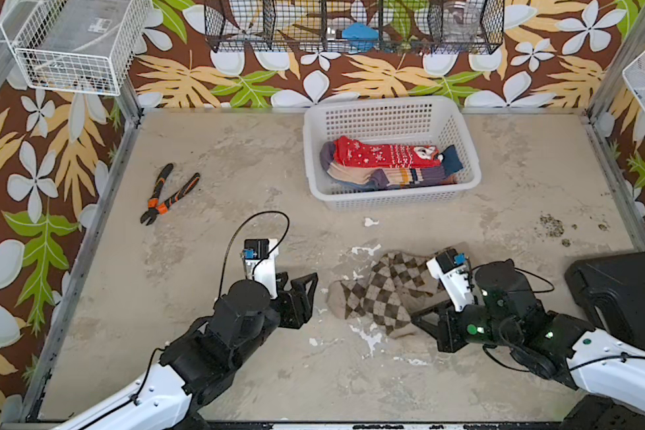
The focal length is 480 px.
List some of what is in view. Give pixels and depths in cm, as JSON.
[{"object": "beige purple striped sock", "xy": [445, 172], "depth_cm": 104.9}, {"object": "white plastic laundry basket", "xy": [394, 148], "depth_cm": 109.9}, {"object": "orange black cutting pliers", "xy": [155, 207], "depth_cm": 103.4}]
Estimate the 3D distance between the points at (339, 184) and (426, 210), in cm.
19.6
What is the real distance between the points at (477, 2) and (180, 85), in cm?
72.6
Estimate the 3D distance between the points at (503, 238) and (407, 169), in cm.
24.4
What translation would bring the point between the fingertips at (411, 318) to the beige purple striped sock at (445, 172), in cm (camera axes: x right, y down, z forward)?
10.6, -24.2, 22.6
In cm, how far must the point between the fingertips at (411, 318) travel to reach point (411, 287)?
9.8
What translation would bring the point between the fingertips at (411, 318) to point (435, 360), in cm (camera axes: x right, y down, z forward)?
4.6, 8.4, 2.9
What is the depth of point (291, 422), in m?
0.79
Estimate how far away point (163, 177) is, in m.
1.08
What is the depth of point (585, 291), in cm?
87.5
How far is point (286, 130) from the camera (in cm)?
119.5
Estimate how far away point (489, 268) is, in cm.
69.6
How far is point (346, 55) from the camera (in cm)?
114.2
